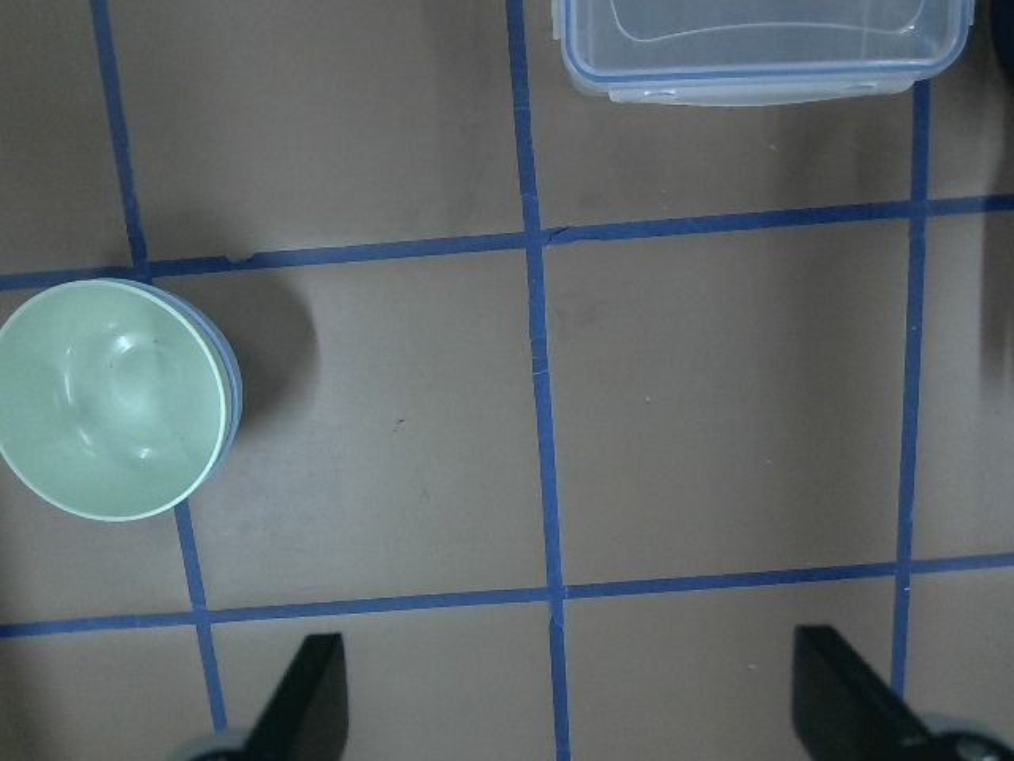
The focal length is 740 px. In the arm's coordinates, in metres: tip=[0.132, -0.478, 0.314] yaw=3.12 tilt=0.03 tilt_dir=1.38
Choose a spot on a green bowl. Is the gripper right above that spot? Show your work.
Green bowl: at (118, 392)
Where the gripper would land: (532, 399)
Gap right in the picture ≈ -0.261 m
Gap up in the picture ≈ 0.012 m
Picture right, in the arm's axes = (cos(yaw), sin(yaw)) = (cos(3.12), sin(3.12)) = (-1.000, 0.022)
Picture up, in the arm's axes = (-sin(yaw), cos(yaw)) = (-0.022, -1.000)
Move = gap right * picture right + gap up * picture up = -0.261 * (-1.000, 0.022) + 0.012 * (-0.022, -1.000) = (0.261, -0.018) m
Goal = tip + move = (0.132, -0.478) + (0.261, -0.018) = (0.393, -0.496) m
Length of the move = sqrt(0.261^2 + (-0.018)^2) = 0.262 m
Lined up (within 0.02 m)? 0.262 >= 0.02, so no
